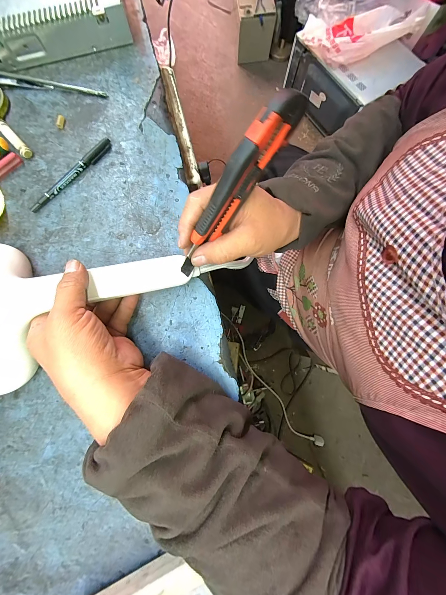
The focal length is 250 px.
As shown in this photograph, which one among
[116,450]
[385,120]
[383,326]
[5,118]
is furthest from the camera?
[5,118]

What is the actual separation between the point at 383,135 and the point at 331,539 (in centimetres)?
38.9

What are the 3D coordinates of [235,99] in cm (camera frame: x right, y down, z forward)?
(6.5, -111.8, 128.4)

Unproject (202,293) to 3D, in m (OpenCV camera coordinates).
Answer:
(-0.027, -0.008, 0.295)

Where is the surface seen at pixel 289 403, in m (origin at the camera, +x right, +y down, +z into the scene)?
(0.265, 0.422, 1.070)

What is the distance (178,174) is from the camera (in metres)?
0.31

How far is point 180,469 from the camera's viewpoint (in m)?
0.19

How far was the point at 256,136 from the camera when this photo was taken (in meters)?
0.17

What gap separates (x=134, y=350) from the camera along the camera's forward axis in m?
0.24

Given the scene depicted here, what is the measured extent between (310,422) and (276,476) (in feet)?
3.17

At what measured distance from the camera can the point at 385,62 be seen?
0.94 metres

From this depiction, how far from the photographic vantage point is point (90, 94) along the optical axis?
1.055ft

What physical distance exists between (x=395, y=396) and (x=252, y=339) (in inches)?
34.87

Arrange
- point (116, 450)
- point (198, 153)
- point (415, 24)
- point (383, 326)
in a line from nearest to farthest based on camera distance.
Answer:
point (116, 450) < point (383, 326) < point (415, 24) < point (198, 153)

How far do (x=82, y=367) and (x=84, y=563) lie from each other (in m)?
0.22

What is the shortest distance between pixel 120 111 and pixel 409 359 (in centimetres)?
44.4

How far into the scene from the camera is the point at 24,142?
305mm

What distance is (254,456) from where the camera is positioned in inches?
8.39

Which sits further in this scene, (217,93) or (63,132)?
(217,93)

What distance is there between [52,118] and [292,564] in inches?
21.40

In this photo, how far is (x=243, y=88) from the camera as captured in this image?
1.29 m

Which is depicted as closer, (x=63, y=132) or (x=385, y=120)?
(x=385, y=120)

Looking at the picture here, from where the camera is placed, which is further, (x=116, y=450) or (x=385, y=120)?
(x=385, y=120)
